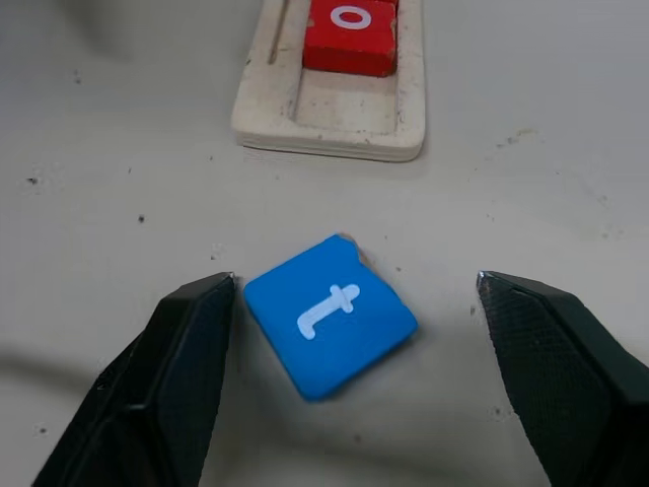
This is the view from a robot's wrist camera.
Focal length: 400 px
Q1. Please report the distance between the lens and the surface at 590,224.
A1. From the viewpoint of this photo, the surface at 590,224 is 11 centimeters away.

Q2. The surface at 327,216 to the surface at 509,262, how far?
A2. The direct distance between the surface at 327,216 and the surface at 509,262 works out to 5 centimeters.

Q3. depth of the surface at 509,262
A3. The camera sees the surface at 509,262 at a depth of 11 centimeters.

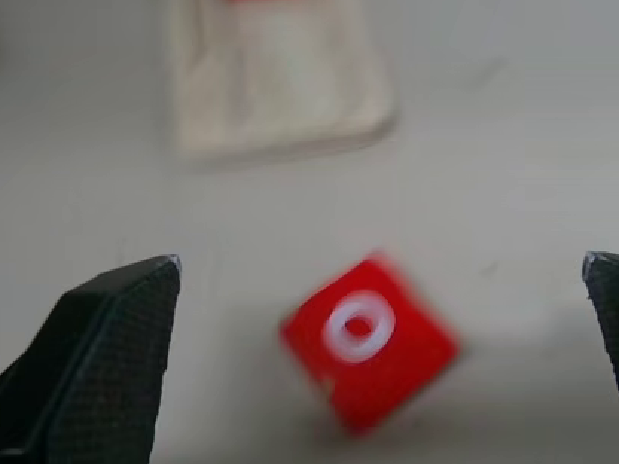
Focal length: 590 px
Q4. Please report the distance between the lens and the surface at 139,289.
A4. From the viewpoint of this photo, the surface at 139,289 is 8 centimeters away.

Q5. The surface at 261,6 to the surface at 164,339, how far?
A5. The direct distance between the surface at 261,6 and the surface at 164,339 works out to 14 centimeters.

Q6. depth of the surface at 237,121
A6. The camera sees the surface at 237,121 at a depth of 17 centimeters.

